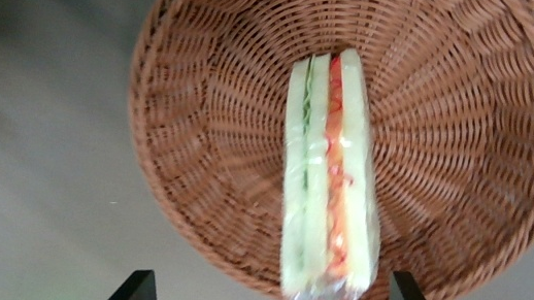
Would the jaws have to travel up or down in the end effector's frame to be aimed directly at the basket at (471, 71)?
up
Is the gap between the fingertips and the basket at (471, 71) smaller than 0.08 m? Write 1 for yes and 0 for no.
0
